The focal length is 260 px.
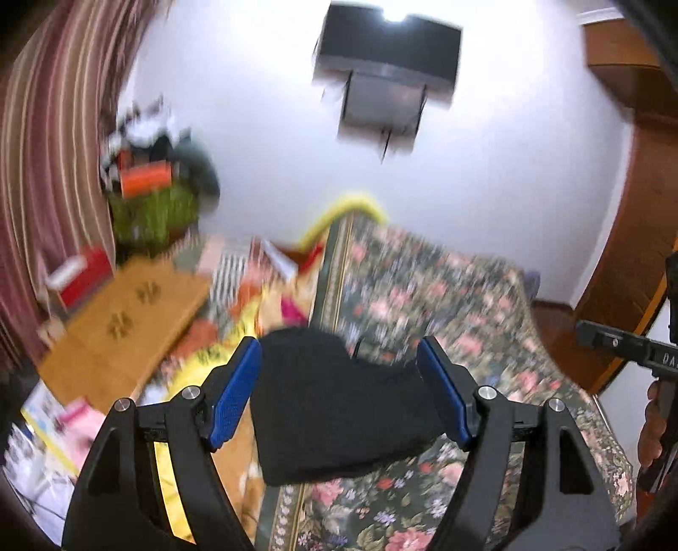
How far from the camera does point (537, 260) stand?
1561 mm

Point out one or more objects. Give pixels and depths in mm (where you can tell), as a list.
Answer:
- floral bedspread (445, 304)
- folded black garment (339, 402): 339 mm

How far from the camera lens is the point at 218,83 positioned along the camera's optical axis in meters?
1.108

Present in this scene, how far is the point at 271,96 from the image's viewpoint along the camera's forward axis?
116.9 cm

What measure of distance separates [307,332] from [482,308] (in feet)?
1.800

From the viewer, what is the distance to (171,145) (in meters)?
1.023

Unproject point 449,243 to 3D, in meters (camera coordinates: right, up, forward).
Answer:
(0.703, 0.191, 1.564)

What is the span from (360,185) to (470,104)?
830 millimetres

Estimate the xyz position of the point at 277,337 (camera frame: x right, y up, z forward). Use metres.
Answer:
(-0.104, -0.107, 0.414)

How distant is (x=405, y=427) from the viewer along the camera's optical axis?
294 mm

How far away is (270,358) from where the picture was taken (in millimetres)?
383

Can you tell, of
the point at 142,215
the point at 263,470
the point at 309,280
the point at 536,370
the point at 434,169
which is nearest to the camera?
the point at 263,470

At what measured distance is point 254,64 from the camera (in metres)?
1.061

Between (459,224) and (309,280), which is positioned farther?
(459,224)

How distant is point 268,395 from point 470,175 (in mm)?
1525

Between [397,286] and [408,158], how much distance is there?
0.968 metres

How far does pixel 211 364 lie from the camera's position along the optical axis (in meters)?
0.376
